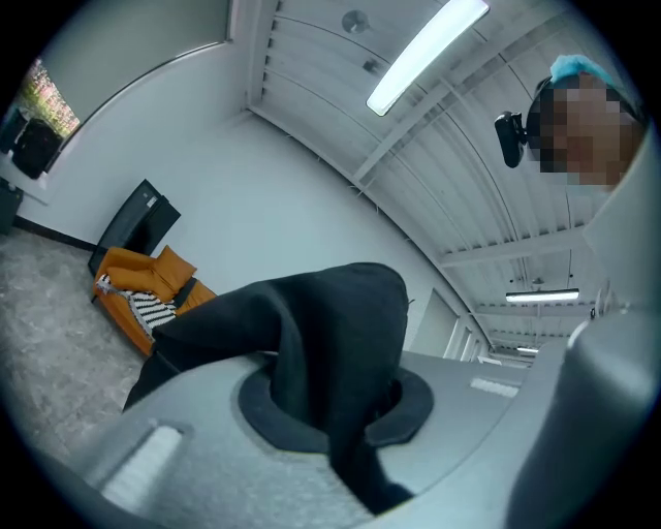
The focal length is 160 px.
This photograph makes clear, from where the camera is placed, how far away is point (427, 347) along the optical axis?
7.975 feet

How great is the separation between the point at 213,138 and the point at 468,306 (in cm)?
542.4

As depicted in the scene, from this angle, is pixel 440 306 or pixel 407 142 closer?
pixel 407 142

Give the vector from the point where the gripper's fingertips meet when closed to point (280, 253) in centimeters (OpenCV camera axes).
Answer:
(-53.8, -15.9, 151.8)

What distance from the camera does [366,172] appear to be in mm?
1727

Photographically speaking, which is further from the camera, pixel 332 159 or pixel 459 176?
pixel 332 159

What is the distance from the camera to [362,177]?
182.3cm

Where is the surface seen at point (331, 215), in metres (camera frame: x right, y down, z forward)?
(0.015, -0.607, 1.914)

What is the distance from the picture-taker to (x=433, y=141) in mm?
1140

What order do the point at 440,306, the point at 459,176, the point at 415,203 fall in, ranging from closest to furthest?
the point at 459,176
the point at 415,203
the point at 440,306

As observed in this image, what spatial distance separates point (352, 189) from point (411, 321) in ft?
7.295

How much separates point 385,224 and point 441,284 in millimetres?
1732

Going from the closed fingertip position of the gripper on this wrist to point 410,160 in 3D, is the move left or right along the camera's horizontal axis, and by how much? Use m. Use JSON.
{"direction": "right", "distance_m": 0.904}

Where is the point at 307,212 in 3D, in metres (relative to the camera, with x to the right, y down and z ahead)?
(-0.269, -0.612, 1.798)

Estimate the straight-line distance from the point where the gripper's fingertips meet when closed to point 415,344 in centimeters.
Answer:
295.8

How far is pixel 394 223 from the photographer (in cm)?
231.6

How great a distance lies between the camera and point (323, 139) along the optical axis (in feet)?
5.788

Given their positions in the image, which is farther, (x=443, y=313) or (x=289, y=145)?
(x=443, y=313)

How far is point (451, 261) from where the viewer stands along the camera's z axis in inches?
84.28

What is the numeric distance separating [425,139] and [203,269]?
2571 millimetres

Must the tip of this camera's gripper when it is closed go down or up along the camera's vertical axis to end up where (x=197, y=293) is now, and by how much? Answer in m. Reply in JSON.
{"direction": "down", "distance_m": 0.211}

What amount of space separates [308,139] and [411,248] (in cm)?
223.9

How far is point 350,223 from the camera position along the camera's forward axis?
6.602ft

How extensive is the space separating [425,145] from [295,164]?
5.038ft

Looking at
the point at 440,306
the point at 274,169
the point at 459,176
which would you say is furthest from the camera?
the point at 440,306

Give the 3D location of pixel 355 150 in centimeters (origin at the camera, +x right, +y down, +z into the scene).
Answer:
(32.8, -143.3, 170.6)

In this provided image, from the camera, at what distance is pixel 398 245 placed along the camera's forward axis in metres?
2.295
